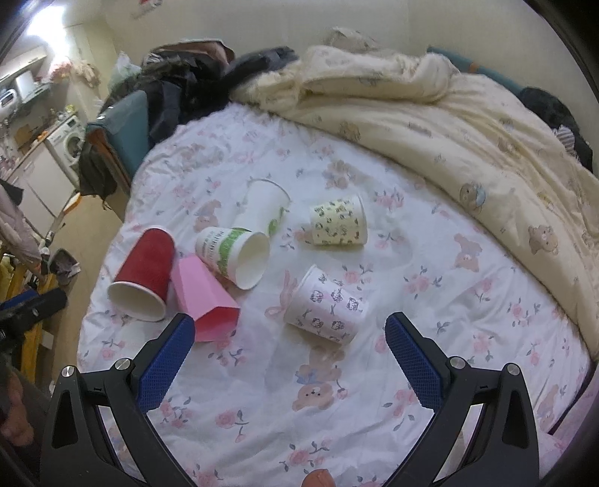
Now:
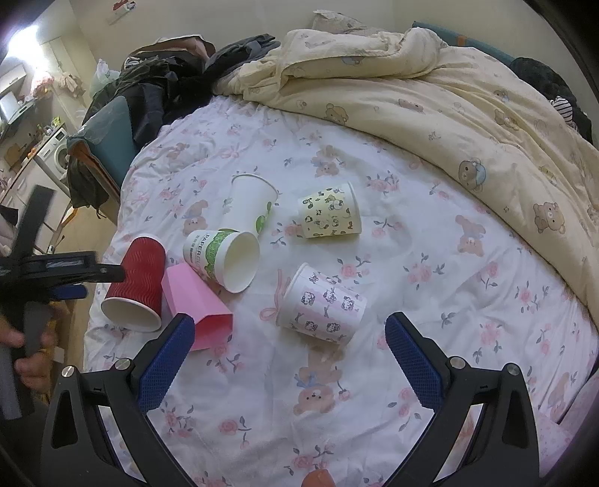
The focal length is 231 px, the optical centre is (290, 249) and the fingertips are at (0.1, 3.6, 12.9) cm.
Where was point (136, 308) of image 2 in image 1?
[143, 294]
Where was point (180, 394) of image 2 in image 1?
[178, 384]
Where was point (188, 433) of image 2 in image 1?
[182, 424]
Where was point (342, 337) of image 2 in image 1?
[345, 335]
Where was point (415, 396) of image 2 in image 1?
[413, 396]
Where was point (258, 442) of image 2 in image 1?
[254, 436]
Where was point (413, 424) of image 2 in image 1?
[407, 425]
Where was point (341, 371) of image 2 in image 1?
[341, 370]
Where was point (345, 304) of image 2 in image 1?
[350, 304]
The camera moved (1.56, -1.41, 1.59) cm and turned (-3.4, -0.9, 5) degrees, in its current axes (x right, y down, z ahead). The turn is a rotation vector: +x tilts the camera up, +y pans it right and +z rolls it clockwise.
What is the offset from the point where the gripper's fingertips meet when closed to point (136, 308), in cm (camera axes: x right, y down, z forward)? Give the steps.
Match in image 1: (143, 294)
Lens distortion: too large to triangulate
Estimated depth ≈ 24.6 cm
Right of the camera ≈ -20.2 cm
Down from the camera ≈ 7.7 cm
From the fingertips = (right, down, depth) − fingertips = (-20.2, 7.7, 24.6) − (0.1, 3.6, 12.9) = (-20.3, 4.1, 11.7) cm
Would closing now pinch that exact spot? no
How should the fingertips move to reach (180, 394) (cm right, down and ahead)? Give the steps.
Match in image 1: (178, 384)
Lens distortion: too large to triangulate
Estimated depth ≈ 21.6 cm
Right of the camera ≈ -13.3 cm
Down from the camera ≈ 17.6 cm
From the fingertips = (right, down, depth) − fingertips = (-13.3, 17.6, 21.6) − (0.1, 3.6, 12.9) = (-13.4, 14.0, 8.7) cm
Would closing now pinch that exact spot? no
